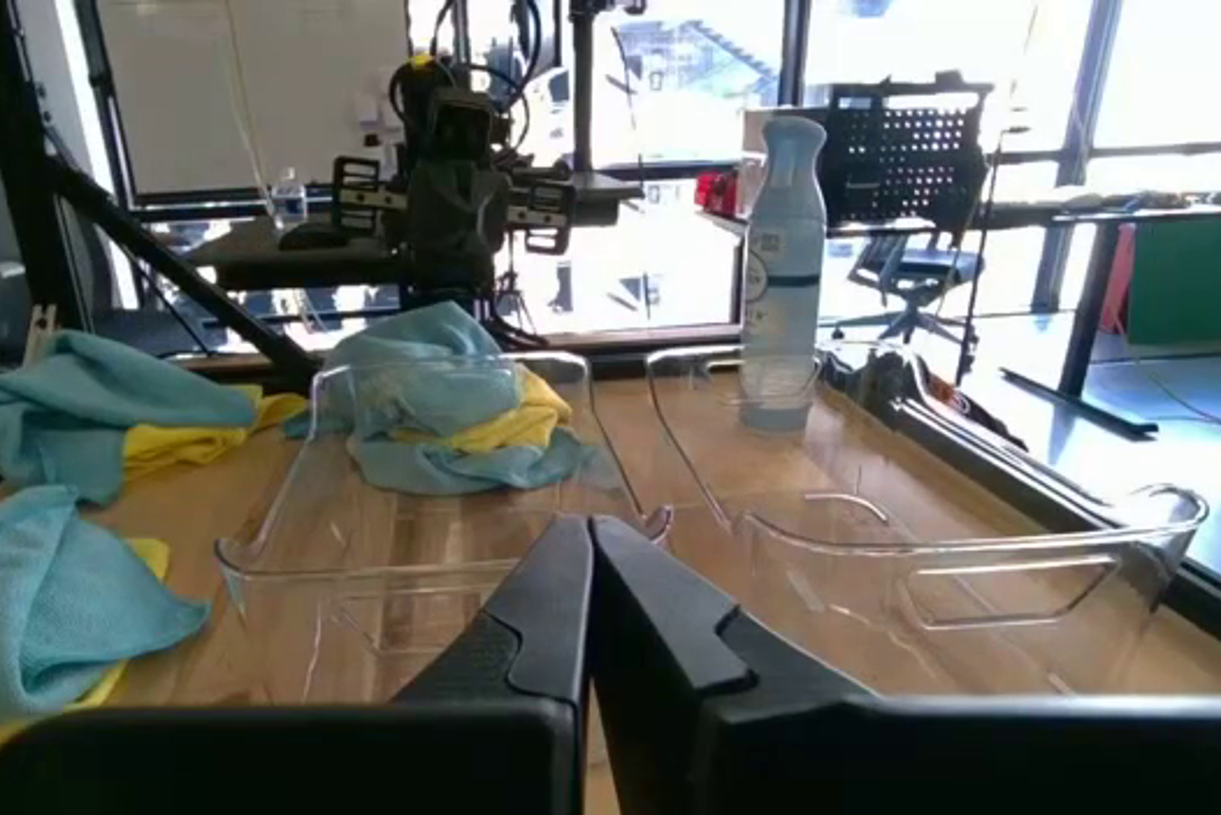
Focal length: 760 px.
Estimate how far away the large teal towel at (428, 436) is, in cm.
56.7
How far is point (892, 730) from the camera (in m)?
0.035
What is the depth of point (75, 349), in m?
0.619
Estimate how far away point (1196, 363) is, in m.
3.476
